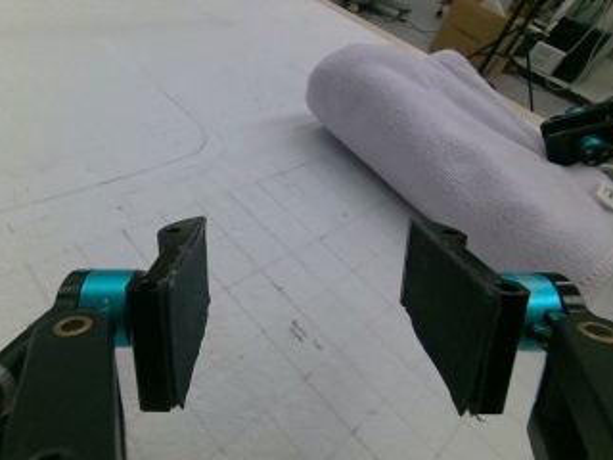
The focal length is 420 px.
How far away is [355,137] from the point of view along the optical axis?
0.25 meters

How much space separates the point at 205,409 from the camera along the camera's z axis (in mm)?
132

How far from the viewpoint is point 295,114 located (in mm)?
297

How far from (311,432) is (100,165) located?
6.09 inches

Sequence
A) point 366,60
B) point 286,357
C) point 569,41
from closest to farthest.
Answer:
point 286,357, point 366,60, point 569,41

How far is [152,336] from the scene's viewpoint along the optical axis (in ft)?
0.23

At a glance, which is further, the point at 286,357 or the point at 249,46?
the point at 249,46

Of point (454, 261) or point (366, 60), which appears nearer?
point (454, 261)

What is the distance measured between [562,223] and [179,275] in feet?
0.63

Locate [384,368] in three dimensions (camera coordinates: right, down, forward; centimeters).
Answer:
(3.0, 5.5, 16.7)

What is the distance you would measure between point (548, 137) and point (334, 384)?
26.9cm

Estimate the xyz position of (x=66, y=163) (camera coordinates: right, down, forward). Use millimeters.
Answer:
(-116, -32, 190)

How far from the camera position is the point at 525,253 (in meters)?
0.21

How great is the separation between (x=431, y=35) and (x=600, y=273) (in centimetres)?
333.2

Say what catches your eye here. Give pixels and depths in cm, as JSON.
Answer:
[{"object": "towel", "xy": [454, 144], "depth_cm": 22.4}]

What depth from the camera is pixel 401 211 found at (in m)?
0.25

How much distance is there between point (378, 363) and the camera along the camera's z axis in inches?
6.60

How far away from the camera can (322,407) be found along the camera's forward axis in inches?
5.78
